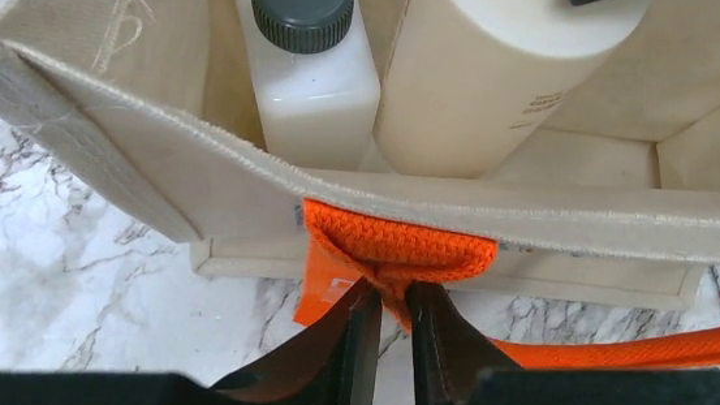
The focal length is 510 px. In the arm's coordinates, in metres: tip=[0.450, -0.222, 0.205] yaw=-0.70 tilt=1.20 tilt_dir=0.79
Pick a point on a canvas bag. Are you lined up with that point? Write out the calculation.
Canvas bag: at (641, 137)
Spot straight below the gripper: (396, 285)
Offset right in the image: about 0.202 m
Offset up in the image: about 0.144 m
Image right, in the arm's axes = (cos(yaw), sin(yaw)) = (cos(-0.70), sin(-0.70)) = (0.765, -0.644)
Image up, in the arm's axes = (-sin(yaw), cos(yaw)) = (0.644, 0.765)
Move = offset right * image right + offset up * image up = 0.202 * (0.765, -0.644) + 0.144 * (0.644, 0.765) = (0.247, -0.020) m
New position = tip + move = (0.450, -0.222) + (0.247, -0.020) = (0.697, -0.242) m
Length of the move = sqrt(0.247^2 + (-0.020)^2) = 0.248 m
Lined up (within 0.02 m)? 0.248 >= 0.02, so no
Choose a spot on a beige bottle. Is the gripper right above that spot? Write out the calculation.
Beige bottle: at (492, 44)
Spot straight below the gripper: (396, 285)
Offset right in the image: about 0.019 m
Offset up in the image: about 0.057 m
Image right, in the arm's axes = (cos(yaw), sin(yaw)) = (cos(-0.70), sin(-0.70)) = (0.765, -0.644)
Image up, in the arm's axes = (-sin(yaw), cos(yaw)) = (0.644, 0.765)
Move = offset right * image right + offset up * image up = 0.019 * (0.765, -0.644) + 0.057 * (0.644, 0.765) = (0.051, 0.031) m
New position = tip + move = (0.450, -0.222) + (0.051, 0.031) = (0.501, -0.191) m
Length of the move = sqrt(0.051^2 + 0.031^2) = 0.060 m
Lined up (within 0.02 m)? 0.060 >= 0.02, so no
